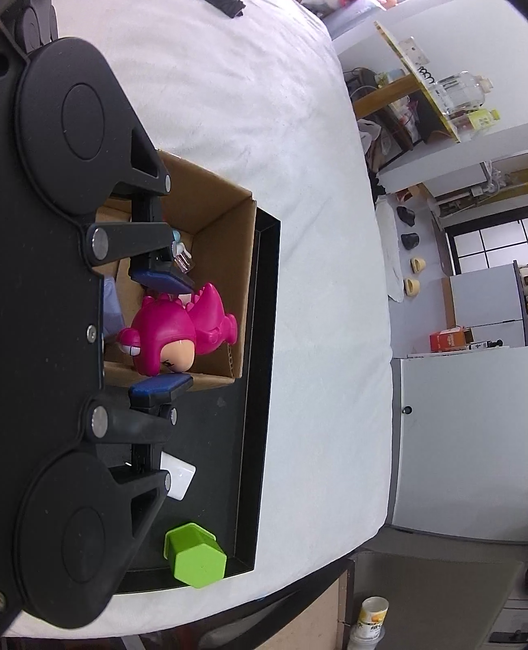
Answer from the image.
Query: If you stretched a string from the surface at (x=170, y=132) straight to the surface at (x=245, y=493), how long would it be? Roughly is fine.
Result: ~17 inches
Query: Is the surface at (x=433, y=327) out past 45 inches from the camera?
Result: yes
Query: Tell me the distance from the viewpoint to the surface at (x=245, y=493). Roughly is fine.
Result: ~11 inches
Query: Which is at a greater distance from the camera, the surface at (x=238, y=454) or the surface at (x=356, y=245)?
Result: the surface at (x=356, y=245)
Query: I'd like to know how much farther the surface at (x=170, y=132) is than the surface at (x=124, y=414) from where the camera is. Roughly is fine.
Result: ~9 inches
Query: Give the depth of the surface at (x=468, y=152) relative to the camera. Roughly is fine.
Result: ~47 inches
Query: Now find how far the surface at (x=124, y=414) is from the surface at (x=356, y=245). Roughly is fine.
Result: ~21 inches
